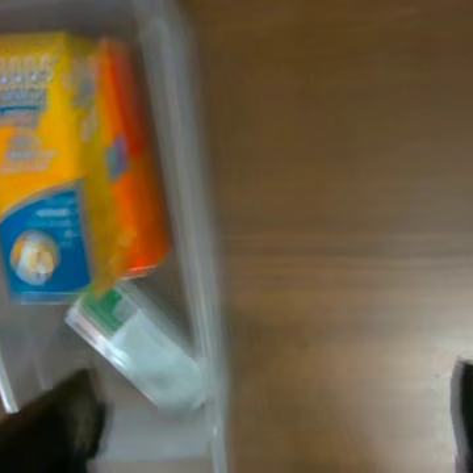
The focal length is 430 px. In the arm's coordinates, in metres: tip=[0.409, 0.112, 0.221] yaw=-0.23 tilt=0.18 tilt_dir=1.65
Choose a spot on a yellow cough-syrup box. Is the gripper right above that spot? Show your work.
Yellow cough-syrup box: at (28, 72)
Where the gripper would land: (278, 204)
Offset right in the image ≈ -0.127 m
Offset up in the image ≈ 0.082 m
Image right, in the arm's axes = (cos(yaw), sin(yaw)) = (cos(-0.23), sin(-0.23)) = (0.974, -0.228)
Image up, in the arm's axes = (-sin(yaw), cos(yaw)) = (0.228, 0.974)
Move = offset right × image right + offset up × image up = -0.127 × (0.974, -0.228) + 0.082 × (0.228, 0.974) = (-0.105, 0.109) m
Target = tip + move = (0.409, 0.112) + (-0.105, 0.109) = (0.304, 0.221) m
Length of the move = √((-0.105)² + 0.109²) = 0.151 m
Lined up (within 0.02 m)? 0.151 ≥ 0.02, so no
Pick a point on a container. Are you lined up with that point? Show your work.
Container: at (36, 350)
Where the gripper would land: (278, 204)
Offset right in the image ≈ -0.204 m
Offset up in the image ≈ -0.130 m
Image right, in the arm's axes = (cos(yaw), sin(yaw)) = (cos(-0.23), sin(-0.23)) = (0.974, -0.228)
Image up, in the arm's axes = (-sin(yaw), cos(yaw)) = (0.228, 0.974)
Move = offset right × image right + offset up × image up = -0.204 × (0.974, -0.228) + (-0.130) × (0.228, 0.974) = (-0.228, -0.080) m
Target = tip + move = (0.409, 0.112) + (-0.228, -0.080) = (0.181, 0.032) m
Length of the move = √((-0.228)² + (-0.080)²) = 0.242 m
Lined up (within 0.02 m)? 0.242 ≥ 0.02, so no
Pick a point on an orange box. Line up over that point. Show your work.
Orange box: at (138, 197)
Where the gripper would land: (278, 204)
Offset right in the image ≈ -0.095 m
Offset up in the image ≈ 0.008 m
Image right, in the arm's axes = (cos(yaw), sin(yaw)) = (cos(-0.23), sin(-0.23)) = (0.974, -0.228)
Image up, in the arm's axes = (-sin(yaw), cos(yaw)) = (0.228, 0.974)
Move = offset right × image right + offset up × image up = -0.095 × (0.974, -0.228) + 0.008 × (0.228, 0.974) = (-0.091, 0.029) m
Target = tip + move = (0.409, 0.112) + (-0.091, 0.029) = (0.318, 0.141) m
Length of the move = √((-0.091)² + 0.029²) = 0.096 m
Lined up already (within 0.02 m)? 0.096 ≥ 0.02, so no
